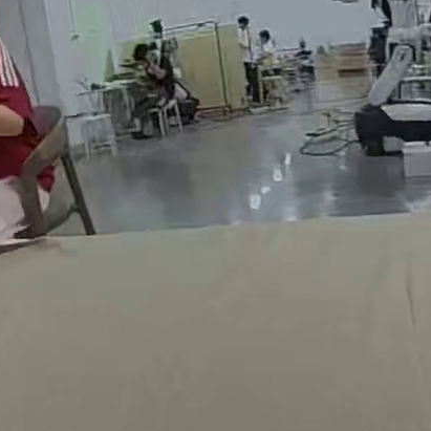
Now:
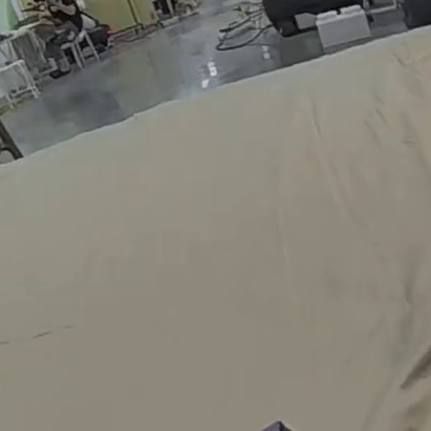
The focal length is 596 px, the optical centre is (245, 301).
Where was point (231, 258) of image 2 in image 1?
out of view
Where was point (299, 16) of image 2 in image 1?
[387, 138]
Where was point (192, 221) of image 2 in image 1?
[269, 390]
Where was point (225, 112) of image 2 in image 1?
[316, 254]
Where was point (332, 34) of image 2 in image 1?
[417, 165]
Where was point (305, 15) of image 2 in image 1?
[394, 138]
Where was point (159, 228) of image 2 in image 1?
[233, 386]
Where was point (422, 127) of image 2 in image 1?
out of view
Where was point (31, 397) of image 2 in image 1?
out of view
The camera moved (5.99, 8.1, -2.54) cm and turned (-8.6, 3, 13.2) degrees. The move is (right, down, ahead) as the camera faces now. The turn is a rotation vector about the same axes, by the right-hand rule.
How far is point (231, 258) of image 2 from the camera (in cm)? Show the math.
Match in image 1: out of view, so can't triangulate
Depth by eye ≈ 53.5 cm
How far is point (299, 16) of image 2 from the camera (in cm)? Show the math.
Match in image 1: (387, 138)
Lens distortion: too large to triangulate
Depth by eye ≈ 383.2 cm
